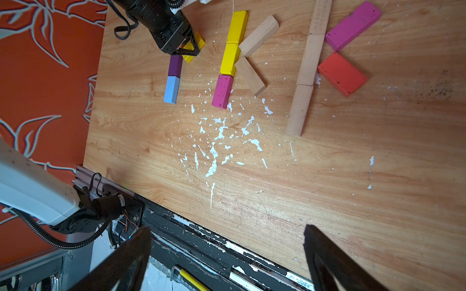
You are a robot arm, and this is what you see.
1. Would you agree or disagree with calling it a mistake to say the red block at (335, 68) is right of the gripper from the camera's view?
Disagree.
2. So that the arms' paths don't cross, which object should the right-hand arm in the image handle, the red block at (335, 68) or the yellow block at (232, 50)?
The red block.
